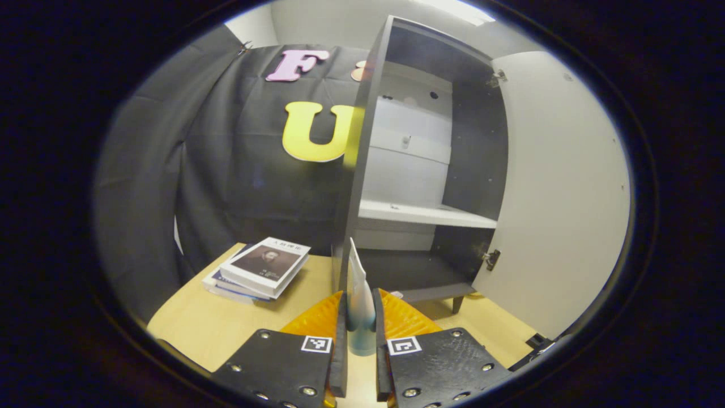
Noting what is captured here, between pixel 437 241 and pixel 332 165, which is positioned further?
pixel 332 165

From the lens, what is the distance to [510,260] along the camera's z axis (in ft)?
0.968

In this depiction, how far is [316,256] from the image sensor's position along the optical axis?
0.752 meters

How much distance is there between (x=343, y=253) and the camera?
285mm

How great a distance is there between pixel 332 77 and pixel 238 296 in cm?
109.9

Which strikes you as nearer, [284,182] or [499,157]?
[499,157]

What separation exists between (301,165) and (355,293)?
0.699 m

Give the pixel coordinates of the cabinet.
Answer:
(419, 170)

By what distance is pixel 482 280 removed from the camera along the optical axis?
0.363 metres

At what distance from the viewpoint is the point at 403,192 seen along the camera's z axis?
2.014 ft

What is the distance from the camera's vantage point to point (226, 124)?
570 mm

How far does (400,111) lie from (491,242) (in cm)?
56.6

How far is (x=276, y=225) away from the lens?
28.22 inches

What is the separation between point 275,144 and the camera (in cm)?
66.3

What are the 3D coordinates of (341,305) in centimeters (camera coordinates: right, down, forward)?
(-1.4, 7.8, 10.8)

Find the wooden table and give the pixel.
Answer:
(226, 323)

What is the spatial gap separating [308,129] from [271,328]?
813 mm

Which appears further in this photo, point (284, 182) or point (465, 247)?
point (284, 182)

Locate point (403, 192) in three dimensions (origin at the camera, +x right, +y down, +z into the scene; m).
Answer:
(0.147, -0.056, 0.613)
